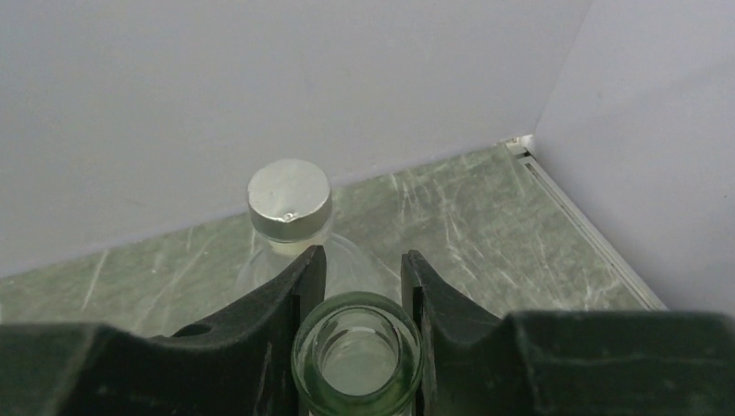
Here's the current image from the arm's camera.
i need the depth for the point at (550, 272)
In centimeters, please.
About 40.6 centimeters.
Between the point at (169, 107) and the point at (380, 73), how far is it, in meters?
roughly 0.189 meters
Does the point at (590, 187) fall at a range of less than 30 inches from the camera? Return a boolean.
true
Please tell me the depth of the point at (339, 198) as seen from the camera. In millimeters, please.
The point at (339, 198) sits about 457 millimeters away.
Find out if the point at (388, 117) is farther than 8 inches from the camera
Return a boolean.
true
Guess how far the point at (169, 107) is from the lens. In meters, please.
Close to 0.334 meters.
